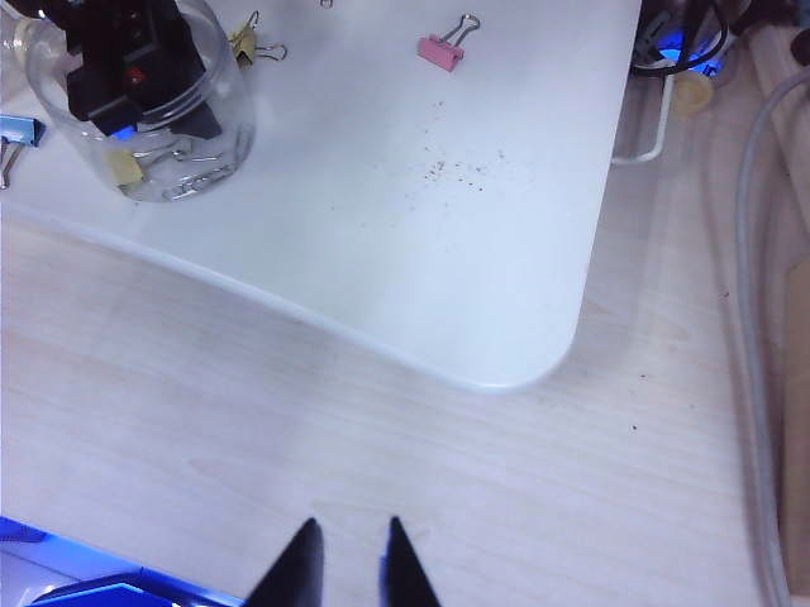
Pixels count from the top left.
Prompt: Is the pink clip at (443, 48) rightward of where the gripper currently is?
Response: yes

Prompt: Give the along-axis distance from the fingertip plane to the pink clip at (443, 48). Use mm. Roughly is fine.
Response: 338 millimetres.

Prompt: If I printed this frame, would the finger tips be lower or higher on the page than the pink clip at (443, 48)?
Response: Lower.

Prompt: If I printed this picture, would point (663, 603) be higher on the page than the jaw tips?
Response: No.

